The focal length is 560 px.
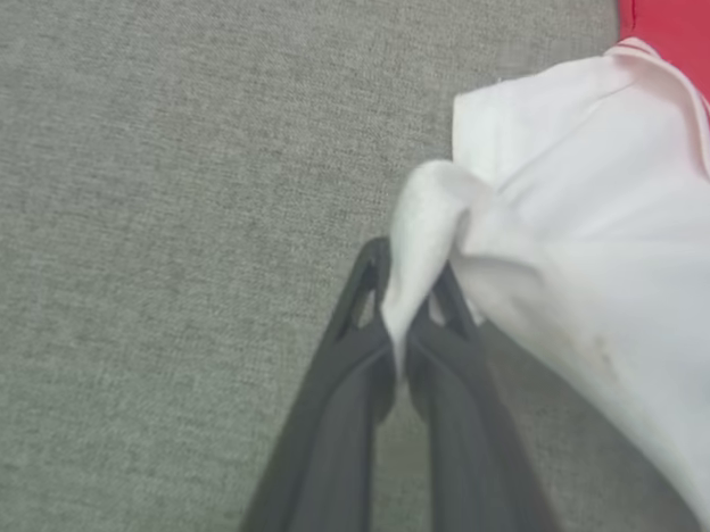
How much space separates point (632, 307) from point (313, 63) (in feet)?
0.386

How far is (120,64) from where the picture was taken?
0.554ft

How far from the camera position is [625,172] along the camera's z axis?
0.146 meters

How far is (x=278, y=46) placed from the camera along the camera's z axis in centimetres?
17.4

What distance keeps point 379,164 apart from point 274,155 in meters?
0.030

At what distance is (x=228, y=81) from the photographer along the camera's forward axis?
0.551 ft

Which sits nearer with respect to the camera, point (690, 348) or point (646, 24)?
point (690, 348)

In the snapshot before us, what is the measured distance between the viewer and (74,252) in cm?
14.8

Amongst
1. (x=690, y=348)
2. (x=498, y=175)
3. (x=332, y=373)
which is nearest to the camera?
(x=332, y=373)

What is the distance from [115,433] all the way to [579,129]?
0.143 m

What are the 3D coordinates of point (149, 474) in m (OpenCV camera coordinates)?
(-0.046, 0.047, 0.135)

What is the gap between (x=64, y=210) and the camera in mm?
152

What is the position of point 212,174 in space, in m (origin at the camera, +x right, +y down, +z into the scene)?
(-0.039, -0.025, 0.156)

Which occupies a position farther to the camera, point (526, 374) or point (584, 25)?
point (584, 25)

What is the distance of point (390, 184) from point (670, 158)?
0.269 feet

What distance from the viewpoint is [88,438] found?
137mm

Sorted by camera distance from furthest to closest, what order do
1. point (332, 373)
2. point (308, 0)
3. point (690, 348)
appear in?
1. point (308, 0)
2. point (690, 348)
3. point (332, 373)

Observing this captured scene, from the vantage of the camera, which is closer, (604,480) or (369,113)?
(604,480)

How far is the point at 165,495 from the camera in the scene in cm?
13.4

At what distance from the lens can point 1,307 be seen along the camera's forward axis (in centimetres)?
14.3

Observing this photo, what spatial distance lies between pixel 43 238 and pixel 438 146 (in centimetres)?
10.8

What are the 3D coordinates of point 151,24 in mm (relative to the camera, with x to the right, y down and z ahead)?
(-64, -76, 176)

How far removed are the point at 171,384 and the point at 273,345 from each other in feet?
0.082
